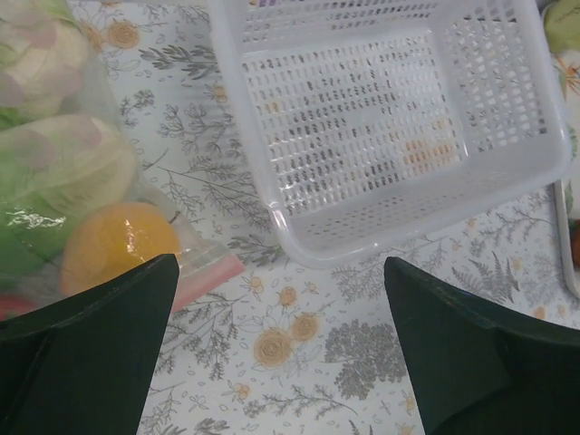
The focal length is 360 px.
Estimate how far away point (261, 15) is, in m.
0.354
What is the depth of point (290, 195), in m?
0.388
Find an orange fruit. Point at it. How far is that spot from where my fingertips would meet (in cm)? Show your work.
Where the fingertips would meet: at (279, 263), depth ~ 14.9 cm
Orange fruit: at (123, 235), depth ~ 23.0 cm
Ahead = object depth - fingertip depth = 23.0 - 14.9 = 8.1 cm
Right of the fingertips ~ -10.2 cm
Down from the fingertips ~ -0.9 cm
Straight-line distance = sqrt(ahead**2 + right**2 + down**2) = sqrt(8.1**2 + (-10.2)**2 + (-0.9)**2) = 13.1 cm
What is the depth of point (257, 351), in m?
0.367
